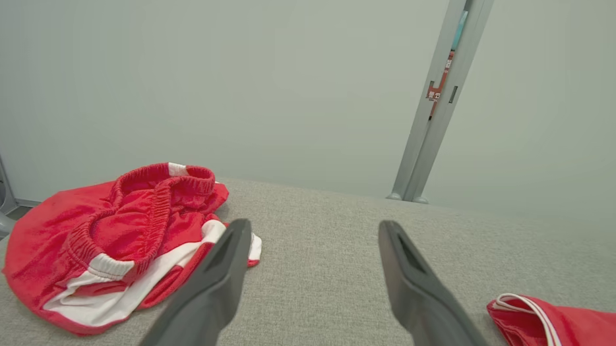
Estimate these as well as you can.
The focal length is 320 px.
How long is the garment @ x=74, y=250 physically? 7.7 inches
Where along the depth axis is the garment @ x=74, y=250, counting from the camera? 8.2 inches
